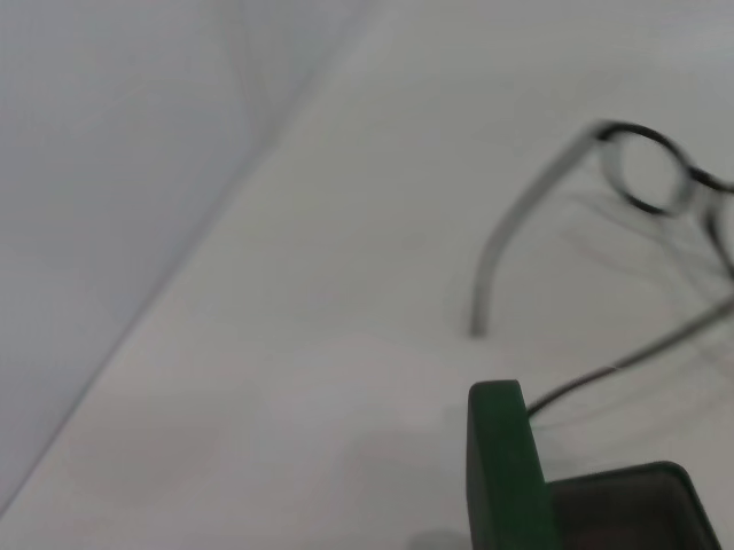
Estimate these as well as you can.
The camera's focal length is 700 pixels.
Find the depth of the surface at 200,413. Report lengths in cm. Round it. Number only. Answer: 38
Verify: the surface at 49,370 has smaller depth from the camera than the surface at 244,227. Answer: yes
In terms of depth, which comes first from the camera: the surface at 301,101 or the surface at 334,398? Answer: surface at 334,398
